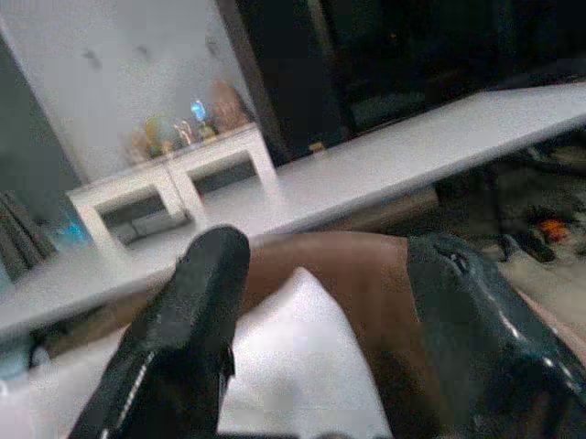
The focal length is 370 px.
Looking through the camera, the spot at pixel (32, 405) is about 421 mm away.
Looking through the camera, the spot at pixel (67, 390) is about 436 mm away.
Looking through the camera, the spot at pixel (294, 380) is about 301 mm away.
